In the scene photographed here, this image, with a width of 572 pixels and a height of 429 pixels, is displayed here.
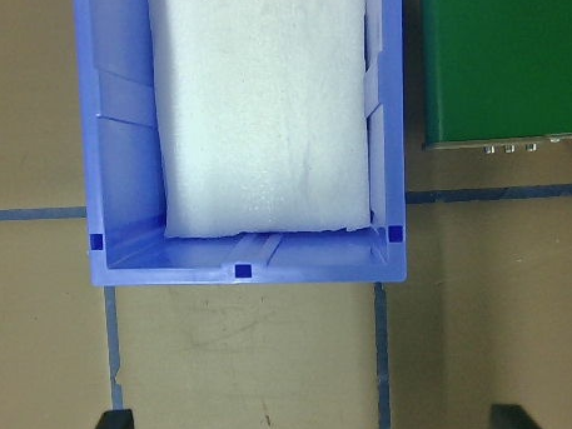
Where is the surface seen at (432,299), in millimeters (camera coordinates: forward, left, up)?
(497, -124, -72)

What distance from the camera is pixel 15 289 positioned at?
20.54 inches

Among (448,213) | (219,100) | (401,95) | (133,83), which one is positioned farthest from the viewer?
(448,213)

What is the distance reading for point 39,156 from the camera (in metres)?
0.509

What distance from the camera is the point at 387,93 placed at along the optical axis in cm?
34.9

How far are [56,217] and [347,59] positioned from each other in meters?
0.288

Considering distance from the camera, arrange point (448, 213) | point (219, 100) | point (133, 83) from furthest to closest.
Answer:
point (448, 213)
point (219, 100)
point (133, 83)

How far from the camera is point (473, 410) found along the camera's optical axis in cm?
50.4

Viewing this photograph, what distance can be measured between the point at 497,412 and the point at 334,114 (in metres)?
0.334

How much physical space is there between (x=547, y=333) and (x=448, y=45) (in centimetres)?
25.6

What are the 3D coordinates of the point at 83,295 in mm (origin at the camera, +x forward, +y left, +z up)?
(518, 183, -74)

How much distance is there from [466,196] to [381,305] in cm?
11.6

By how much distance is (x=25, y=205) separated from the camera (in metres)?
0.514

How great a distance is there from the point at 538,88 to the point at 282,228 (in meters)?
0.210

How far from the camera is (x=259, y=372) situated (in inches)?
20.19

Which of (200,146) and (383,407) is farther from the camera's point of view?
(383,407)

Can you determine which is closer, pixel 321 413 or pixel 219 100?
pixel 219 100

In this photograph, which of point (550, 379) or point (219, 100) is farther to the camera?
point (550, 379)

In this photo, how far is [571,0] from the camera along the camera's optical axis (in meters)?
0.400

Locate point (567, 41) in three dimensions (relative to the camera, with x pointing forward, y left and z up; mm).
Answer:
(402, -191, 117)

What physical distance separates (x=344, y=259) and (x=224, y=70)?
185 mm

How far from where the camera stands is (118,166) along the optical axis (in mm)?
391

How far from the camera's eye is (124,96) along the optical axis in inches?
15.93
